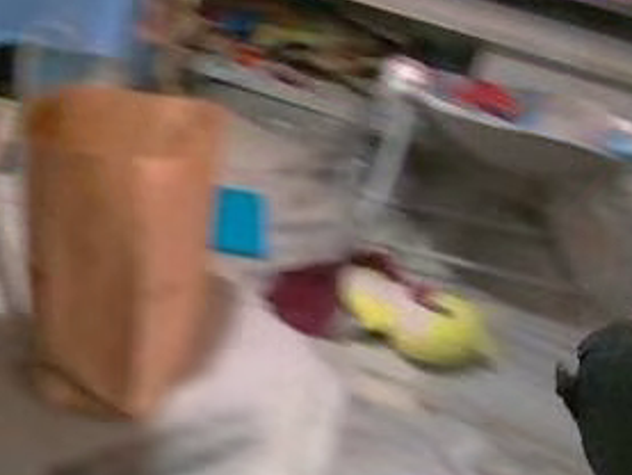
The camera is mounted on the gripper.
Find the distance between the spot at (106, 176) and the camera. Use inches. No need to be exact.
Depth: 40 inches.

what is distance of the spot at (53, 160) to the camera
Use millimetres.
Roughly 1009 millimetres from the viewpoint.

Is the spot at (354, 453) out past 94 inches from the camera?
no

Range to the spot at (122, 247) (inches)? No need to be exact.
Somewhere near 41 inches.

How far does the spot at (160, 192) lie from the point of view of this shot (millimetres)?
Looks like 1033 millimetres.

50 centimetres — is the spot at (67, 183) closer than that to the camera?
no

